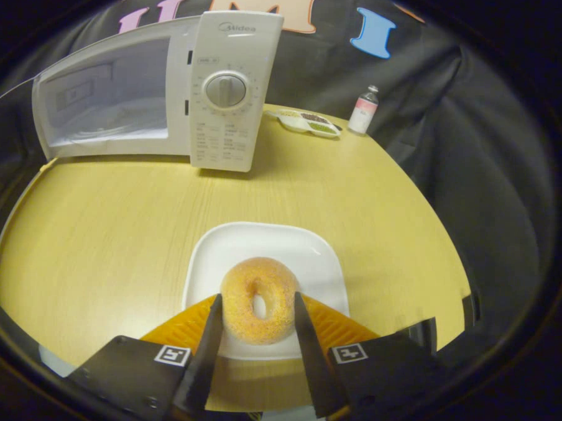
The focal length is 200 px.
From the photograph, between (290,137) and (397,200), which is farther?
(290,137)

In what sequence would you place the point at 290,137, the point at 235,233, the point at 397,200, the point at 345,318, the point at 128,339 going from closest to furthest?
the point at 128,339
the point at 345,318
the point at 235,233
the point at 397,200
the point at 290,137

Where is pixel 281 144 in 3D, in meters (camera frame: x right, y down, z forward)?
(0.003, -0.149, 0.377)

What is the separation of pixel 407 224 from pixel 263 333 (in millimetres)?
300

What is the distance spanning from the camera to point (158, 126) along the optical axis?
251mm

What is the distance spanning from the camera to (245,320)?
113mm

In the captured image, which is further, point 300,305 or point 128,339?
point 300,305

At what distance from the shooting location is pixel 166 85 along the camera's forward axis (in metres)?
0.168

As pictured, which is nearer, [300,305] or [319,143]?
[300,305]

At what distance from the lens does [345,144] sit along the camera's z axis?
46.1cm

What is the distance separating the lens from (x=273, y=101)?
1.939ft

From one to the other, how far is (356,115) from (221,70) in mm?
493

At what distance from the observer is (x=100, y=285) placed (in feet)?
0.389

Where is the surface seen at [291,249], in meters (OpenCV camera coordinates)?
(0.011, 0.047, 0.204)

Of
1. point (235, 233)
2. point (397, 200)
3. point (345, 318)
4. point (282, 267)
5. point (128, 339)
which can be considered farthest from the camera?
point (397, 200)

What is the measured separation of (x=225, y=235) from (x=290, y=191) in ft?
0.396

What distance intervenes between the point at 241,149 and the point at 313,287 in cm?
19.4

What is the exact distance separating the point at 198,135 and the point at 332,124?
0.432 meters

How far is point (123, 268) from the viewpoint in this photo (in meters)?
0.141

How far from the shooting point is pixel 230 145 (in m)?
0.225

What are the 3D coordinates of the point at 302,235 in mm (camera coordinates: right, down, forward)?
(24, 31, 217)

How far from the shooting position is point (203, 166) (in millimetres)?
245

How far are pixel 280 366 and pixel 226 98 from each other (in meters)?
0.287
